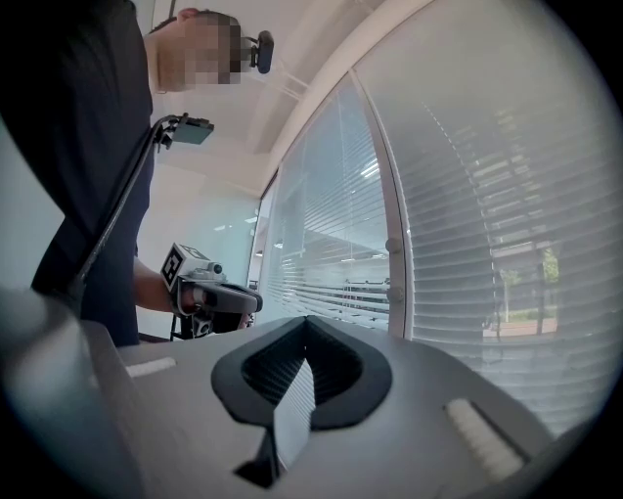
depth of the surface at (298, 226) 73.9 cm.
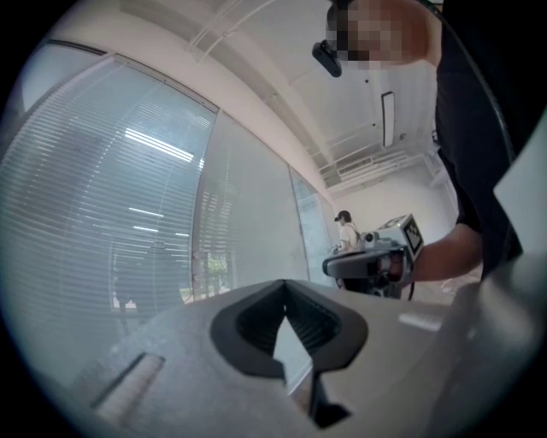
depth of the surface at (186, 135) 56.4 cm.
